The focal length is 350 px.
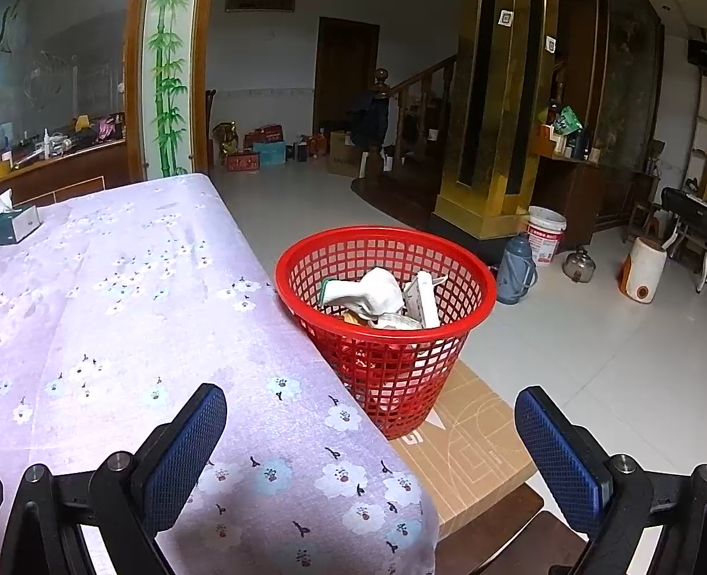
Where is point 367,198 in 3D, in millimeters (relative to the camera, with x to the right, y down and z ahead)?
(122, -800, 3087)

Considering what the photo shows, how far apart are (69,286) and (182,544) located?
359mm

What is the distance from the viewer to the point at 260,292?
1.083 ft

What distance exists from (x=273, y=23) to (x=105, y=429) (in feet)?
16.431

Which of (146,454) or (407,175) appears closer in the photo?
(146,454)

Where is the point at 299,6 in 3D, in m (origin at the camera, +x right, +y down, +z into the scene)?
(-0.780, -3.763, 3.550)

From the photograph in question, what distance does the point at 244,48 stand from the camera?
11.858 ft

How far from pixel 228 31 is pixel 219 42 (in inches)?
7.59

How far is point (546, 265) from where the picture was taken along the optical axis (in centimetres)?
216.7

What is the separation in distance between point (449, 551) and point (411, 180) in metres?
2.851

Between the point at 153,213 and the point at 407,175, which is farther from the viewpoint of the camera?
the point at 407,175

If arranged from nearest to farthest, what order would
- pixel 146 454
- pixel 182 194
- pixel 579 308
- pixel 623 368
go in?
pixel 146 454
pixel 182 194
pixel 623 368
pixel 579 308

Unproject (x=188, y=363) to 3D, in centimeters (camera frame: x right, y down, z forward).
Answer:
(-12.6, 5.7, 24.1)

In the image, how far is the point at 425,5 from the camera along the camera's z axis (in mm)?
3906

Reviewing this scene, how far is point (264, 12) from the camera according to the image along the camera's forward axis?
343.1 cm

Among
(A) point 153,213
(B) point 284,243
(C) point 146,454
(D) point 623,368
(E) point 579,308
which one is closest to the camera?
(C) point 146,454

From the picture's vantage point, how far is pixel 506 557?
336 millimetres

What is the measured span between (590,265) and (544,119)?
101.0cm

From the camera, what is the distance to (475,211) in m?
1.940

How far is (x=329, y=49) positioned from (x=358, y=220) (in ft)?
10.456

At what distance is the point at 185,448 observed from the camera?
0.078m

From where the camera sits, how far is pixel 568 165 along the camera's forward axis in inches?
77.70

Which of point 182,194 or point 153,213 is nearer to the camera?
point 153,213
